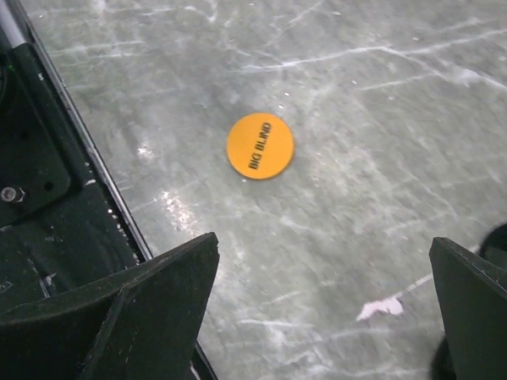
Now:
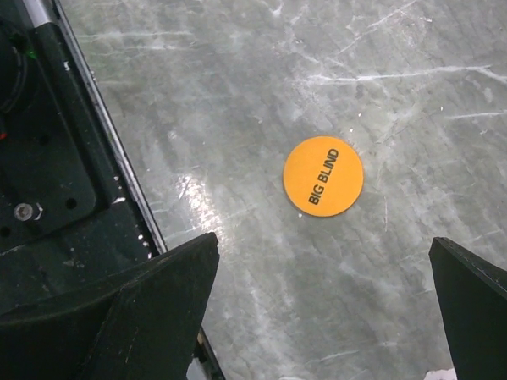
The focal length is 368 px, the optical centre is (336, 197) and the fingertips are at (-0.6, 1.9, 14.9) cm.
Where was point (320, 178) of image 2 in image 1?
[257, 147]
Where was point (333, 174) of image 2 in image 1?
[267, 143]
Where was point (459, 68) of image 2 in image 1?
[365, 48]
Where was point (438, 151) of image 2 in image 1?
[355, 116]
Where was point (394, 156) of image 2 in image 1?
[319, 125]
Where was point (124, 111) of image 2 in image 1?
[91, 109]
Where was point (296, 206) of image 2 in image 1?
[239, 172]
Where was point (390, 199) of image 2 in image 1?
[318, 159]
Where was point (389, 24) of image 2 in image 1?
[305, 20]
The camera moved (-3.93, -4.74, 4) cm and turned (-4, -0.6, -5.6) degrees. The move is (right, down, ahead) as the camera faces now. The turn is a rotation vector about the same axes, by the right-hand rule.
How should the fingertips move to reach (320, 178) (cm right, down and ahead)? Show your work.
Match in image 1: (257, 147)
Lens distortion: small
Without the rotation = (257, 147) rotated by (4, 0.6, 5.6) degrees = (267, 113)
Shift in y = 113 − 178 = -65 px
Pixels from centre = 113 − 197 = -84 px
Depth = (focal length × move down − pixels from centre × move ahead) ÷ shift = (368 × (-4.74) − (-84) × 4) ÷ (-65) = (-1744.32 − (-336)) ÷ (-65) = -1408.32 ÷ (-65) = 21.7 cm
Right of the camera = (x − centre x) × depth ÷ focal length = (320 − 336) × 21.7 ÷ 368 = -0.9 cm
Down from the camera = (y − centre y) × depth ÷ focal length = (178 − 197) × 21.7 ÷ 368 = -1.1 cm
From the fingertips = (right, down, depth) − fingertips = (-0.9, -1.1, 21.7) − (-0.6, 1.9, 14.9) = (-0.3, -3.0, 6.8) cm
Between the fingers? no
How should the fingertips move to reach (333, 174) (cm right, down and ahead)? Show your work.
Match in image 1: (267, 143)
Lens distortion: small
Without the rotation = (267, 143) rotated by (4, 0.6, 5.6) degrees = (277, 110)
Shift in y = 110 − 174 = -64 px
Pixels from centre = 110 − 197 = -87 px
Depth = (focal length × move down − pixels from centre × move ahead) ÷ shift = (368 × (-4.74) − (-87) × 4) ÷ (-64) = (-1744.32 − (-348)) ÷ (-64) = -1396.32 ÷ (-64) = 21.8 cm
Right of the camera = (x − centre x) × depth ÷ focal length = (333 − 336) × 21.8 ÷ 368 = -0.2 cm
Down from the camera = (y − centre y) × depth ÷ focal length = (174 − 197) × 21.8 ÷ 368 = -1.4 cm
From the fingertips = (right, down, depth) − fingertips = (-0.2, -1.4, 21.8) − (-0.6, 1.9, 14.9) = (0.4, -3.3, 6.9) cm
Between the fingers? no
